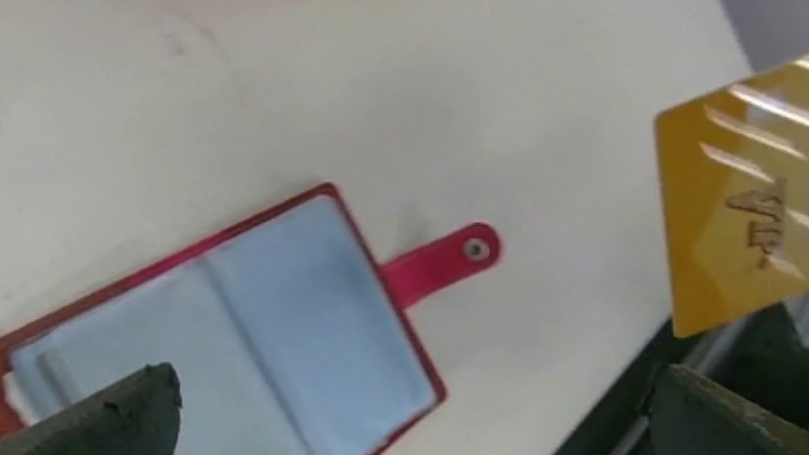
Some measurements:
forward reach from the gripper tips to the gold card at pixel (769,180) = 67 millimeters
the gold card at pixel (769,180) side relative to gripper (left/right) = right
